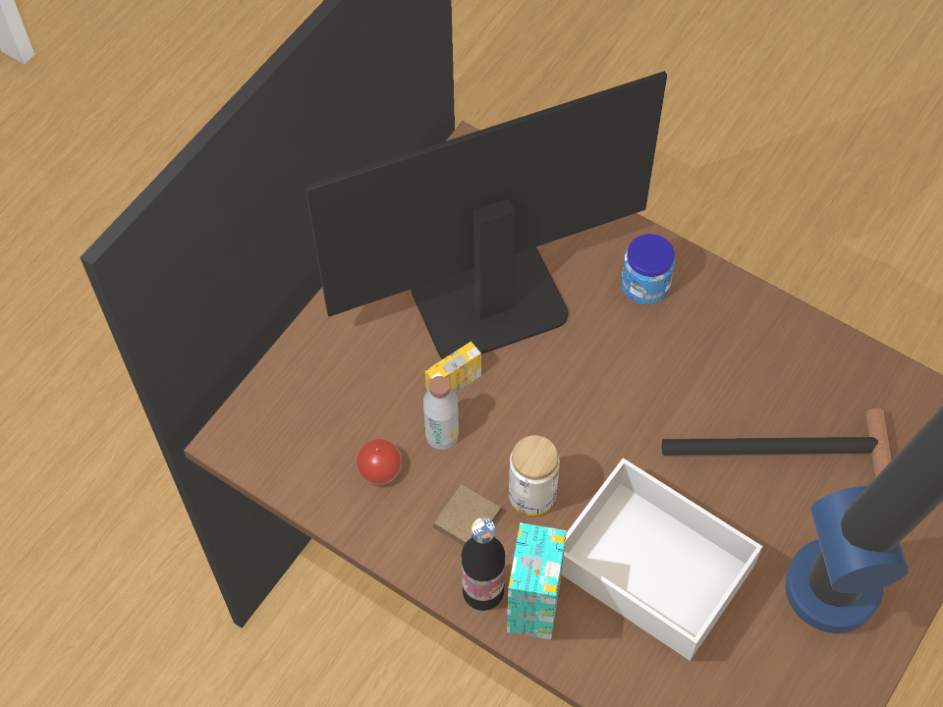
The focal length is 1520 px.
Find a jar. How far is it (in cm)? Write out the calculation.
Pixel: (533, 475)
Edges: (510, 474), (557, 476)
Apparent size = sqrt((557 - 510)^2 + (476 - 474)^2) = 47 px
Physical size ≈ 6.7 cm
Distance = focal length * physical size / apparent size = 1520 * 6.7 / 47 = 216.7 cm
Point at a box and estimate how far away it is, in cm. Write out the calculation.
Pixel: (535, 580)
Edges: (510, 577), (559, 585)
Apparent size = sqrt((559 - 510)^2 + (585 - 577)^2) = 50 px
Physical size ≈ 6.6 cm
Distance = focal length * physical size / apparent size = 1520 * 6.6 / 50 = 200.6 cm
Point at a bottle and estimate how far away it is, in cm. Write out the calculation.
Pixel: (483, 567)
Edges: (462, 564), (504, 564)
Apparent size = 504 - 462 = 42 px
Physical size ≈ 5.7 cm
Distance = focal length * physical size / apparent size = 1520 * 5.7 / 42 = 206.3 cm
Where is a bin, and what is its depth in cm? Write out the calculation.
Pixel: (657, 558)
Edges: (618, 612), (691, 502)
Apparent size = sqrt((691 - 618)^2 + (612 - 502)^2) = 132 px
Physical size ≈ 19.0 cm
Distance = focal length * physical size / apparent size = 1520 * 19.0 / 132 = 218.8 cm
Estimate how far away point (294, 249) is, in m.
2.358
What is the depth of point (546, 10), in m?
3.833
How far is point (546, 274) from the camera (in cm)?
245.5
